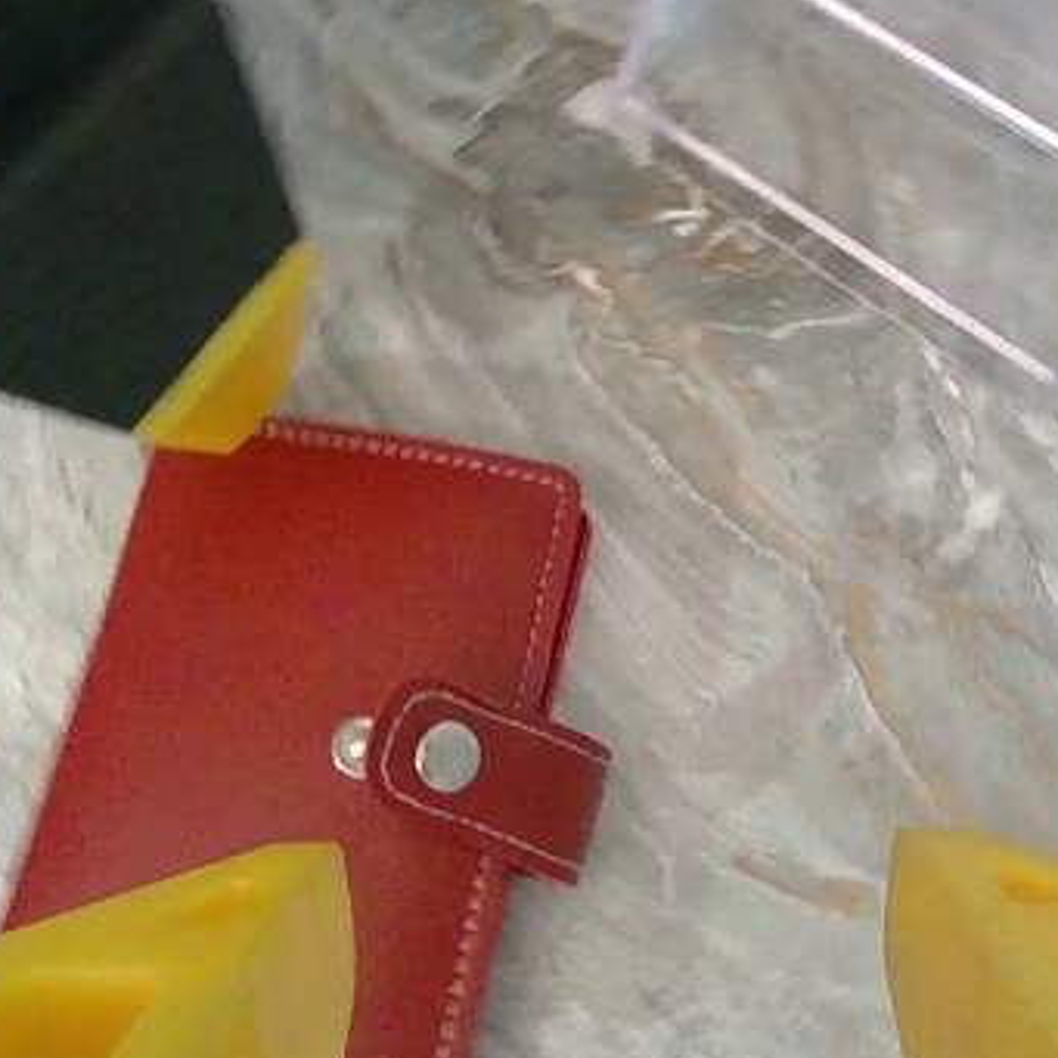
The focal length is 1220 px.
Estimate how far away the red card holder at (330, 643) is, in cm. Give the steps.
Actual span ≈ 8.5 cm
Opposite edges: (83, 683), (585, 845)
Apparent span = √((585 - 83)² + (845 - 683)²) = 527 px
Depth = focal length × actual span / apparent span = 1220 × 8.5 / 527 = 19.7 cm
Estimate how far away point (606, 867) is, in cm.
19.7
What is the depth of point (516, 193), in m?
0.238
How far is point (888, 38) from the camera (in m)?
0.247
